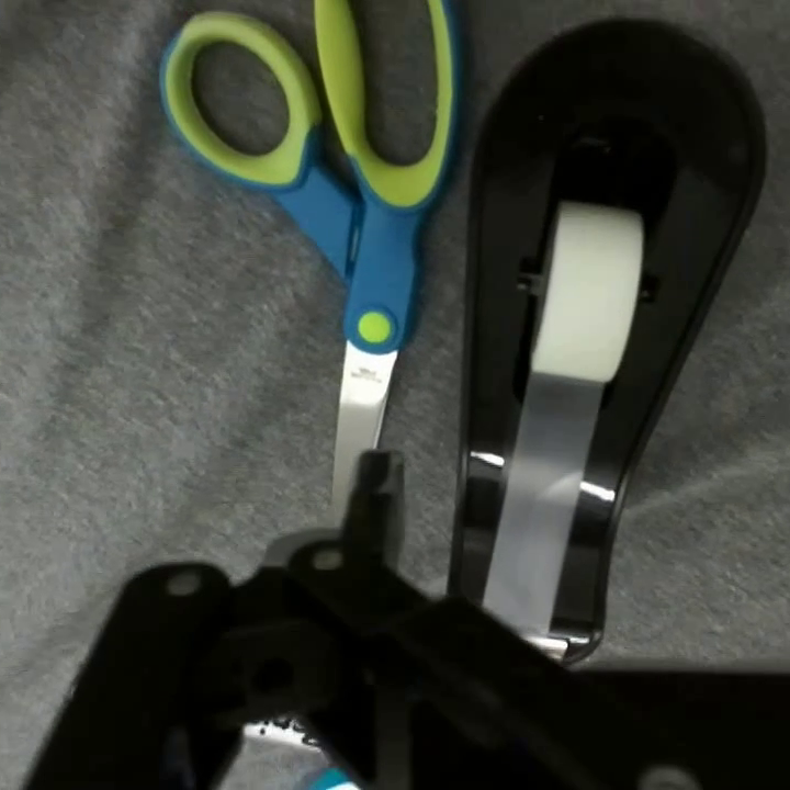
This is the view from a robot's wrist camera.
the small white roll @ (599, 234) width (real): 2 centimetres
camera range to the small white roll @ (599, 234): 18 centimetres
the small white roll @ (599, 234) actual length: 4 centimetres
